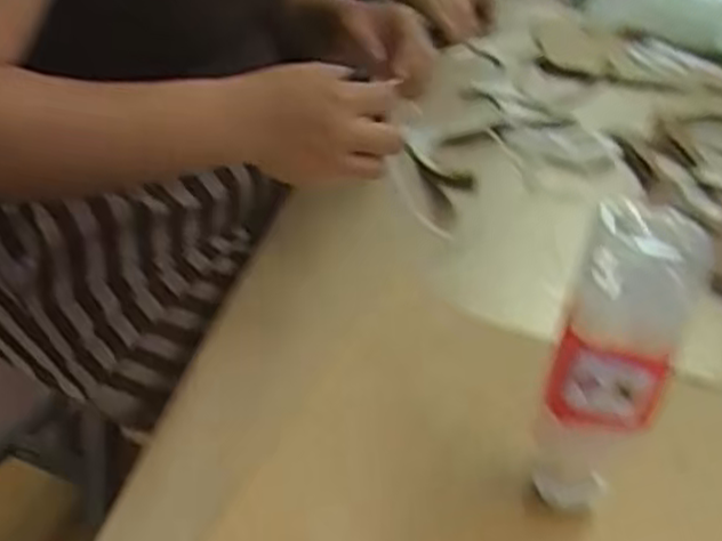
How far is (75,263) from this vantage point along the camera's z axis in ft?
2.305

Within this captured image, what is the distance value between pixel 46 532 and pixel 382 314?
851 millimetres

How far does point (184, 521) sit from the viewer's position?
1.382 feet

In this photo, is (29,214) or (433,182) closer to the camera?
(29,214)

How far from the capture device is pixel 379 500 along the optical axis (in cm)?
44.8

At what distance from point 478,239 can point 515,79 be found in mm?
427

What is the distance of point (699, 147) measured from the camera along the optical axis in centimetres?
94.9

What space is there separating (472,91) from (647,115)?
0.212 m

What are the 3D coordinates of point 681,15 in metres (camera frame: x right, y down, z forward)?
(0.471, -0.376, 1.254)

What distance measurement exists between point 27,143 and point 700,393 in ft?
1.628

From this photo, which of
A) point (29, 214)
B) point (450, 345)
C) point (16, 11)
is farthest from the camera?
point (29, 214)

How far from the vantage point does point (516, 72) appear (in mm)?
1116

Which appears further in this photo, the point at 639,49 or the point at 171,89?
the point at 639,49

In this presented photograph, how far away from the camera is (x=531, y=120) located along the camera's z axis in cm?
94.4

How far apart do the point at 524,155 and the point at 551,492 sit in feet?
1.619

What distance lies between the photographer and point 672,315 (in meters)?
0.406

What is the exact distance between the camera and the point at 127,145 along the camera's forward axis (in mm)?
606

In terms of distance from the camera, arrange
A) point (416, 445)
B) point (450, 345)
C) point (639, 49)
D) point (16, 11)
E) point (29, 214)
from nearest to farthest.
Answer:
point (416, 445) < point (450, 345) < point (16, 11) < point (29, 214) < point (639, 49)

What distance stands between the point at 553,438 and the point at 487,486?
5.0cm

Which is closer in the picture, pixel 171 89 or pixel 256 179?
pixel 171 89

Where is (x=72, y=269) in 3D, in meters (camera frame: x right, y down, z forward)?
(-0.241, 0.000, 0.706)

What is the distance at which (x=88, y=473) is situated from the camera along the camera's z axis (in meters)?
1.210

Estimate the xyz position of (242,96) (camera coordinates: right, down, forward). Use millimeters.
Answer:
(-79, -117, 569)
